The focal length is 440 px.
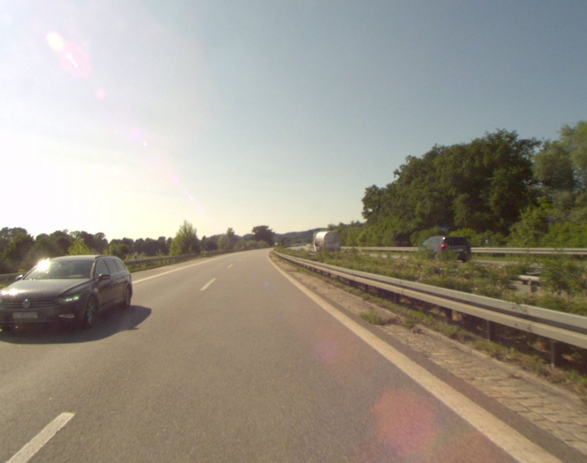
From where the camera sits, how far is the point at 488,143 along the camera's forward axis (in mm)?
55684

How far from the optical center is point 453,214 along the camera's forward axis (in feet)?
186

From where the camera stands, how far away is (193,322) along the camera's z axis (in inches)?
377

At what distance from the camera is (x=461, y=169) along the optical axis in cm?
5762

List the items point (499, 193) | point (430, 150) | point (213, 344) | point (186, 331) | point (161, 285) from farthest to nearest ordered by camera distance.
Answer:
1. point (430, 150)
2. point (499, 193)
3. point (161, 285)
4. point (186, 331)
5. point (213, 344)

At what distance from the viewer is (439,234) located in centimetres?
4950

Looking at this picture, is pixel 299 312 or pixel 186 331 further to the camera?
pixel 299 312

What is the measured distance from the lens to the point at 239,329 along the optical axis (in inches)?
344

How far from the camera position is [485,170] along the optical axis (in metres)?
56.0

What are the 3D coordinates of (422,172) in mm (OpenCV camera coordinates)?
(18639, -8673, 69720)

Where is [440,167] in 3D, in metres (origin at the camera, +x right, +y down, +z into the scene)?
(19.17, -8.42, 63.26)

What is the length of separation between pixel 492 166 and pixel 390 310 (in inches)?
2032

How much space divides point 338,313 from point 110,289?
5434mm

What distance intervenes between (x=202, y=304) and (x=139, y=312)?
2.03 metres

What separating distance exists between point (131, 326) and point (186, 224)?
219 feet

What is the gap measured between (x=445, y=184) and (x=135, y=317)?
55453 millimetres

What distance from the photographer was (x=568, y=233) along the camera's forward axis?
31790 millimetres

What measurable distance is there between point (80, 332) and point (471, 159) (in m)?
55.1

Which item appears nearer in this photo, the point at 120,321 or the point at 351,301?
the point at 120,321

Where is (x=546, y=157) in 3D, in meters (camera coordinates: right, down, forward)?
(25.74, -7.43, 49.98)

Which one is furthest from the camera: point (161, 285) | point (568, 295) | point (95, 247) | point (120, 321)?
point (95, 247)

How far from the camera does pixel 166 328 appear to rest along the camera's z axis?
885 centimetres

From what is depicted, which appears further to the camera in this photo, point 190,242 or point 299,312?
point 190,242
